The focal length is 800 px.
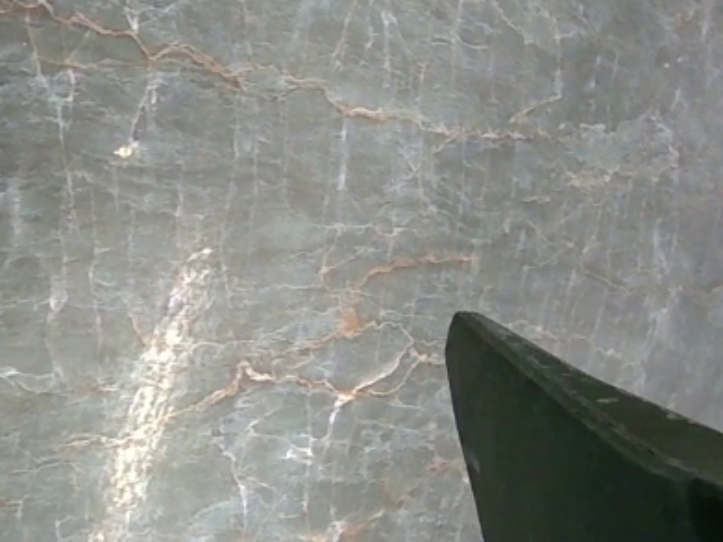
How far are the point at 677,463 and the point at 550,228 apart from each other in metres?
0.277

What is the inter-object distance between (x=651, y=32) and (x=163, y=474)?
30.0 cm

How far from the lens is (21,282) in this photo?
19.0cm

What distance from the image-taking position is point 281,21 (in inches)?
9.20

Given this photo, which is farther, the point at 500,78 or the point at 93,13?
the point at 500,78

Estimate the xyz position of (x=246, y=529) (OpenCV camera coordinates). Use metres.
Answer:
(-0.038, 0.085, 0.263)

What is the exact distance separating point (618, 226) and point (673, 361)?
0.370 feet

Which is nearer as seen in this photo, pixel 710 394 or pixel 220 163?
pixel 220 163

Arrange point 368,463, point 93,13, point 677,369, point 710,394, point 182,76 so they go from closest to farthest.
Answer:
point 93,13 → point 182,76 → point 368,463 → point 677,369 → point 710,394

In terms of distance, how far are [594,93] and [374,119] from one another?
13.7cm

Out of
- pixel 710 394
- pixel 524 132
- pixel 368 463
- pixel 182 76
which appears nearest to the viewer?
pixel 182 76

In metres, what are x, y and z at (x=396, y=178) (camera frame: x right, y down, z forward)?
(0.011, -0.032, 0.283)

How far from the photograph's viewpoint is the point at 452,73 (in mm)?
294

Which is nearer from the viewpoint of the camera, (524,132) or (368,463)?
(368,463)

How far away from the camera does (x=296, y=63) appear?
0.790ft

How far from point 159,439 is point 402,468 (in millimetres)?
116

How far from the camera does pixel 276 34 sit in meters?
0.233

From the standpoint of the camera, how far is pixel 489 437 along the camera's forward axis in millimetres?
133

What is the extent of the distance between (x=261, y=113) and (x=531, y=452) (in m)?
0.148

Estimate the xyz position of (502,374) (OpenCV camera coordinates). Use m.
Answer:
(0.021, 0.016, 0.128)

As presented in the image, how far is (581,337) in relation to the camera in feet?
1.298

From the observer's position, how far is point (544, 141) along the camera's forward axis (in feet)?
1.128

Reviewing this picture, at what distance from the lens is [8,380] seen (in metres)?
0.192
